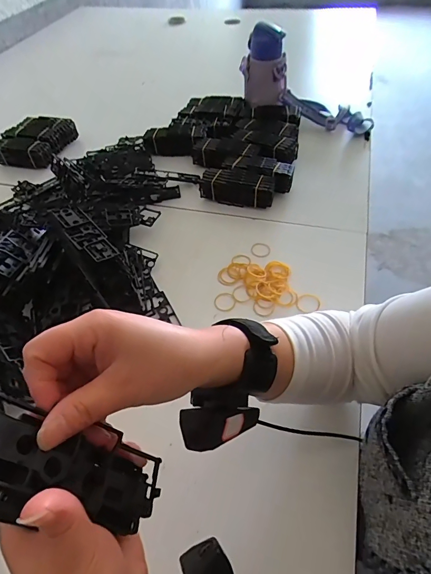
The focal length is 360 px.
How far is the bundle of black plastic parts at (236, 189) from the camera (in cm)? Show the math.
Edges: (200, 182), (273, 194)
True size ~ 13.1 cm
Size in the image = sqrt((273 - 200)**2 + (194 - 182)**2) = 74 px
Depth = focal length * true size / size in the image = 360 * 13.1 / 74 = 63.7 cm
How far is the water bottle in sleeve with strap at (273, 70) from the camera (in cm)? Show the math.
Edges: (254, 25), (368, 140)
True size ~ 34.6 cm
Size in the image = sqrt((368 - 254)**2 + (140 - 25)**2) = 162 px
Depth = focal length * true size / size in the image = 360 * 34.6 / 162 = 76.9 cm
